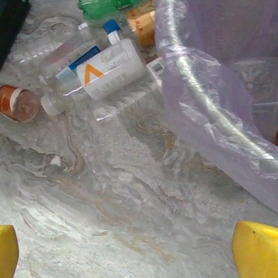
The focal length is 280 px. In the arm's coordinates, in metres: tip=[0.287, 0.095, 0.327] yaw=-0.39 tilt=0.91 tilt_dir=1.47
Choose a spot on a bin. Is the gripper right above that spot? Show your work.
Bin: at (206, 96)
Where the gripper would land: (204, 248)
Error right in the image ≈ 0.032 m
Error up in the image ≈ 0.063 m
Image right, in the arm's axes = (cos(yaw), sin(yaw)) = (cos(-0.39), sin(-0.39)) = (0.925, -0.380)
Image up, in the arm's axes = (-sin(yaw), cos(yaw)) = (0.380, 0.925)
Move = error right × image right + error up × image up = 0.032 × (0.925, -0.380) + 0.063 × (0.380, 0.925) = (0.054, 0.046) m
Goal = tip + move = (0.287, 0.095) + (0.054, 0.046) = (0.341, 0.141) m
Distance to move = √(0.054² + 0.046²) = 0.071 m
Lined up (within 0.02 m)? 0.071 ≥ 0.02, so no
